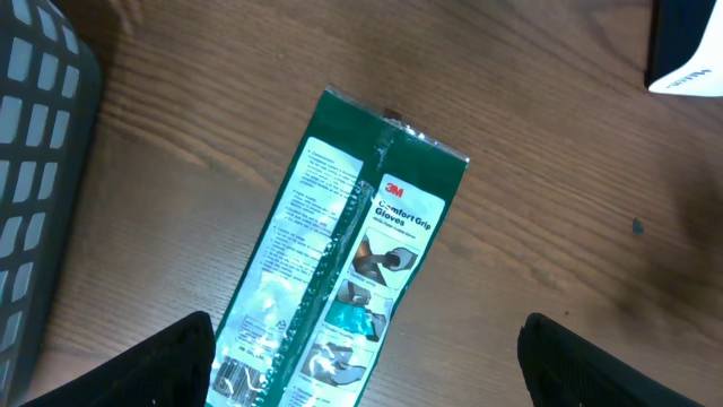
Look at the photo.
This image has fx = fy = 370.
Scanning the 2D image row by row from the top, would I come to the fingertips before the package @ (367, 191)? no
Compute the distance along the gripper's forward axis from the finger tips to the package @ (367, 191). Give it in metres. approx. 0.209 m
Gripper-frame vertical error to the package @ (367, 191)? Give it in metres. down 0.053 m
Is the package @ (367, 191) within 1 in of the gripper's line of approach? no
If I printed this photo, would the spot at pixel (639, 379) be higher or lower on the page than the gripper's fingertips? lower
